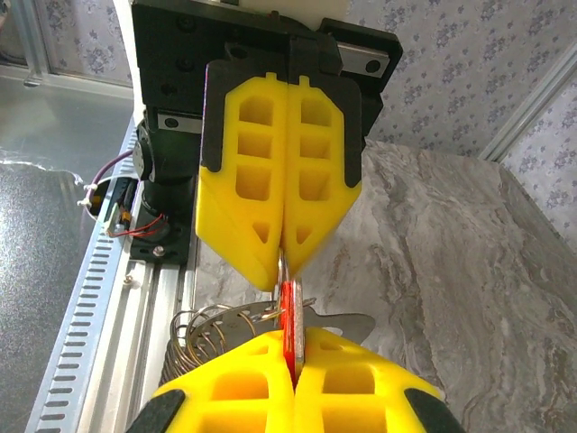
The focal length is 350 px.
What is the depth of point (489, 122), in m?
0.849
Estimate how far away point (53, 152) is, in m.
0.506
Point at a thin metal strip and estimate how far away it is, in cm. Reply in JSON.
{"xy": [57, 409], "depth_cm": 31.2}
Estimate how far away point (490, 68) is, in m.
0.743
